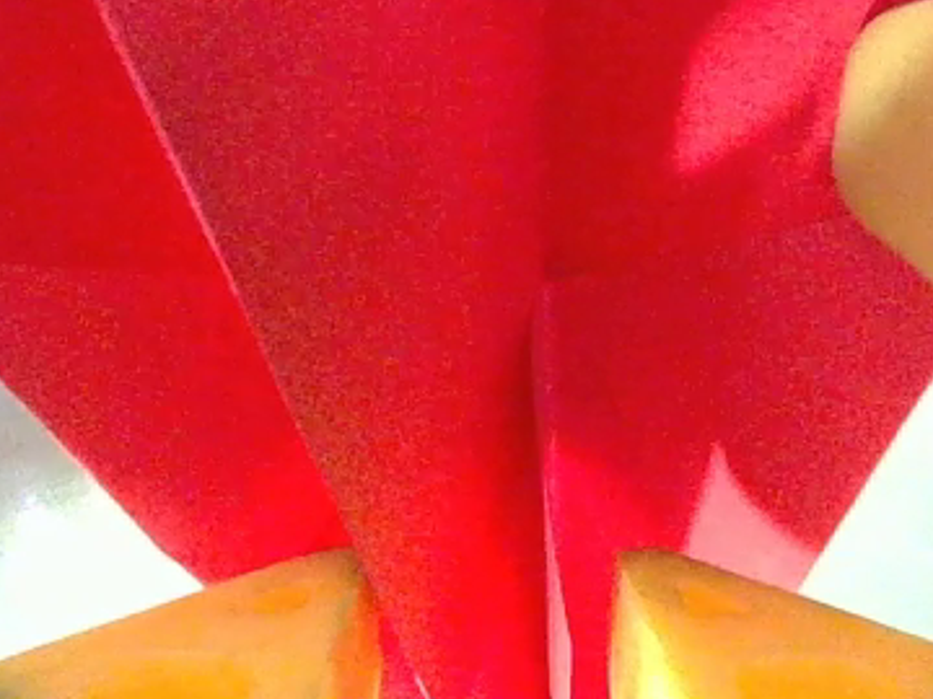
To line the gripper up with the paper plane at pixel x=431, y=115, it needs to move six millimetres left.
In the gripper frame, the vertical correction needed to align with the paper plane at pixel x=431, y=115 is thirty-eight millimetres up.
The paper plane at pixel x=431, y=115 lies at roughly eighty-five millimetres from the camera.
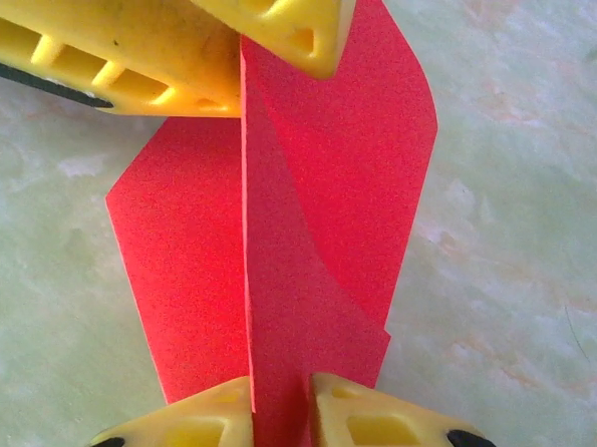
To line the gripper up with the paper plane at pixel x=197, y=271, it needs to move twenty-seven millimetres left.
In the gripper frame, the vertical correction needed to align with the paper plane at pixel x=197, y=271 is fourteen millimetres up.
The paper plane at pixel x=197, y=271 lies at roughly one hundred nineteen millimetres from the camera.
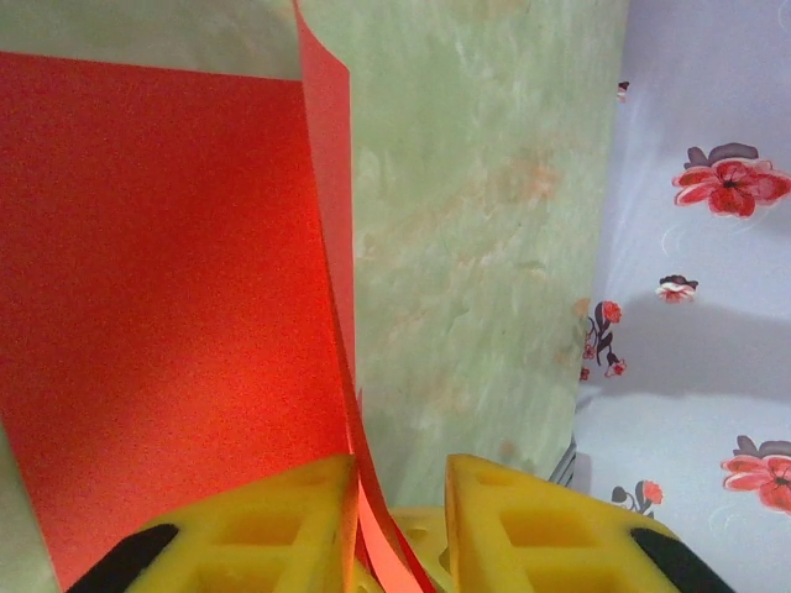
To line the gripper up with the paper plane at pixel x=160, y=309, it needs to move fifty-two millimetres left.
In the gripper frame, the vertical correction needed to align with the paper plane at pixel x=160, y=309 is twenty millimetres up.
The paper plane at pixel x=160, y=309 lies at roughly one hundred three millimetres from the camera.
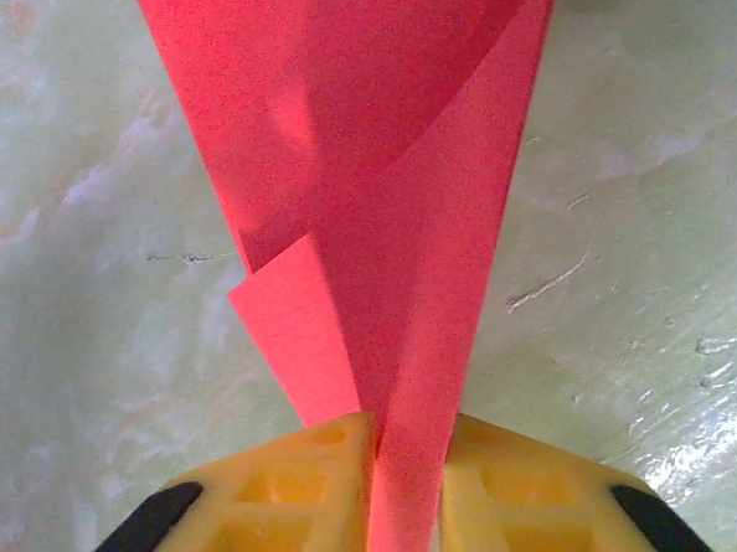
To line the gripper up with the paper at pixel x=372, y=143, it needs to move eight millimetres left.
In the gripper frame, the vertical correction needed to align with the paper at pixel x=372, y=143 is thirty-nine millimetres up.
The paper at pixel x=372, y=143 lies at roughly one hundred fifteen millimetres from the camera.
